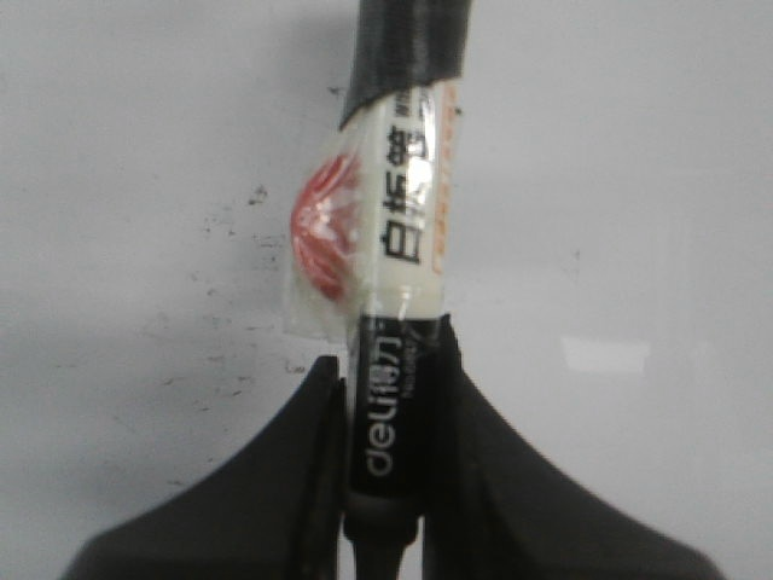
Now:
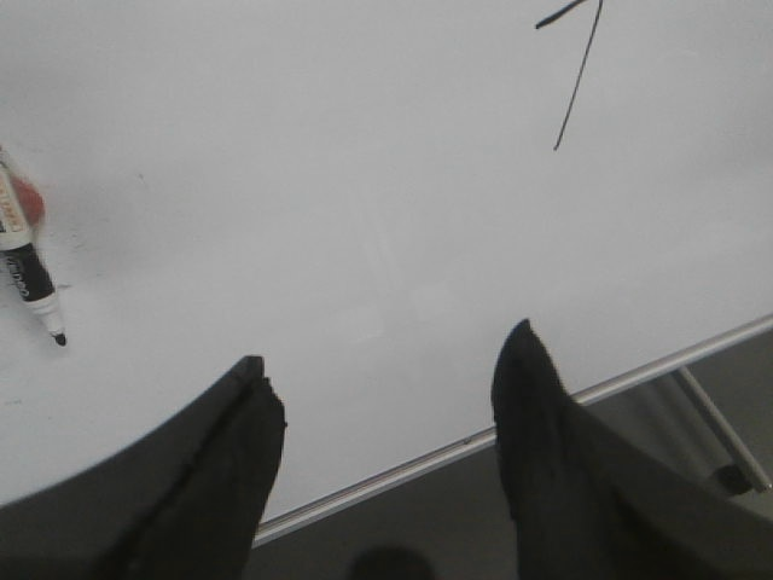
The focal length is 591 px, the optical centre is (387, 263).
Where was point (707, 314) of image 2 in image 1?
out of view
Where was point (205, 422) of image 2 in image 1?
on the gripper
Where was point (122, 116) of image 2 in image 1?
[591, 163]
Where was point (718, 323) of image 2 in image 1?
out of view
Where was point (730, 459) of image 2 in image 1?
out of view
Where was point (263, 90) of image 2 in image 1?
out of view
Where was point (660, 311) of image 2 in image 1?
out of view
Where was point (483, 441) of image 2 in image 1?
out of view
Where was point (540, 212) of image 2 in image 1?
out of view
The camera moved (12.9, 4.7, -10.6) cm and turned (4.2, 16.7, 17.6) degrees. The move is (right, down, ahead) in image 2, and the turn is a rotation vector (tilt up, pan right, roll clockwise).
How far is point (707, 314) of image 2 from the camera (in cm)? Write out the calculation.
Same point in image 1: out of view, so can't triangulate
Depth by eye ≈ 51.6 cm
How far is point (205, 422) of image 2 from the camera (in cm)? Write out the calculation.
Same point in image 1: it moves with the camera, so can't triangulate
Depth by eye ≈ 8.8 cm
